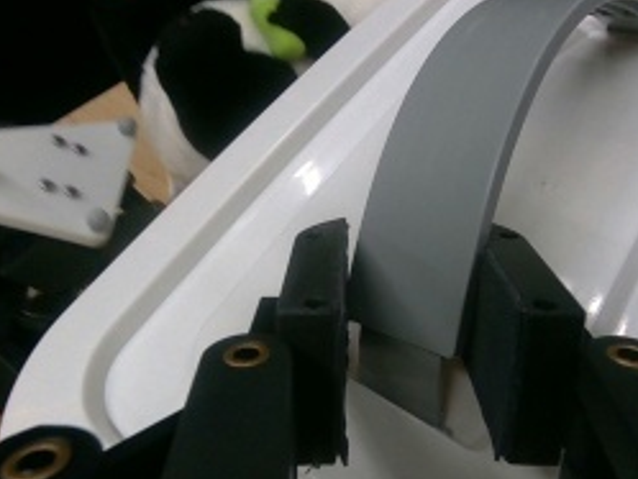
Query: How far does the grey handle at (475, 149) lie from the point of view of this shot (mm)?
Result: Around 93 millimetres
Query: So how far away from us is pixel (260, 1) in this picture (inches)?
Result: Around 12.1 inches
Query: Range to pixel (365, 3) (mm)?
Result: Around 324 millimetres
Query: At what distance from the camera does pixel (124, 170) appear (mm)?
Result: Around 200 millimetres
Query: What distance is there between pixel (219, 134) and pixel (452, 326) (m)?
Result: Around 0.232 metres
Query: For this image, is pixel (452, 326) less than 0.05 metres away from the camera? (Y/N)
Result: N
